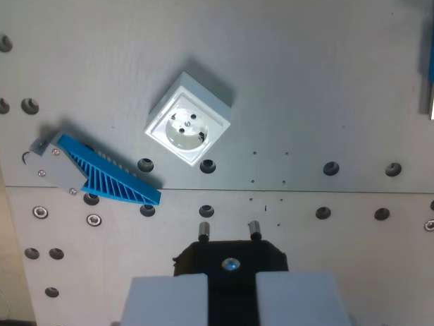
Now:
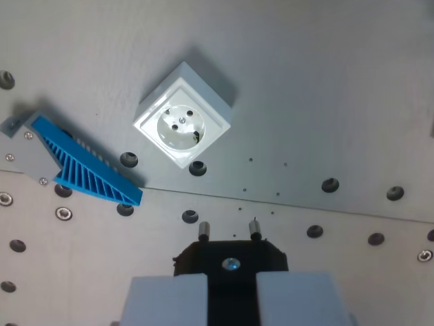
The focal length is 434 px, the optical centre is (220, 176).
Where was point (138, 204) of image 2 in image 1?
[158, 203]
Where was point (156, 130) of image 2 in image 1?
[165, 134]
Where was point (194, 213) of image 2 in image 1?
[209, 208]
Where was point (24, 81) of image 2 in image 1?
[46, 105]
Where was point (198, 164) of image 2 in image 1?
[208, 163]
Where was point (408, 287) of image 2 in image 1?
[420, 257]
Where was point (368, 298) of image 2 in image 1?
[382, 272]
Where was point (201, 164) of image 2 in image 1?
[211, 162]
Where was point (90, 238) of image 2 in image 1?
[119, 239]
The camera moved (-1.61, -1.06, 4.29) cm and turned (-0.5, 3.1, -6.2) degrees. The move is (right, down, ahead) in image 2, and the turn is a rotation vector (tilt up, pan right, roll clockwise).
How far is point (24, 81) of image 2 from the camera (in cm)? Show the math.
Match in image 1: (46, 105)
Lens distortion: small
With the camera's turn undone = (46, 105) rotated by (0.5, -3.1, 6.2) degrees = (27, 79)
Shift in x = 27 − 24 = 3 px, too small to triangulate
Depth ≈ 39.3 cm
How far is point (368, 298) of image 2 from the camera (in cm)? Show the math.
Match in image 1: (382, 272)
Lens distortion: small
With the camera's turn undone = (382, 272) rotated by (0.5, -3.1, 6.2) degrees = (345, 282)
Shift in x = 345 − 368 = -23 px
Pixels from centre = 345 − 220 = 125 px
Depth = (focal length × move right − pixels from centre × move ahead) / shift = (434 × (-1.61) − 125 × 4.29) / (-23) = (-698.74 − 536.25) / (-23) = -1234.99 / (-23) = 53.7 cm
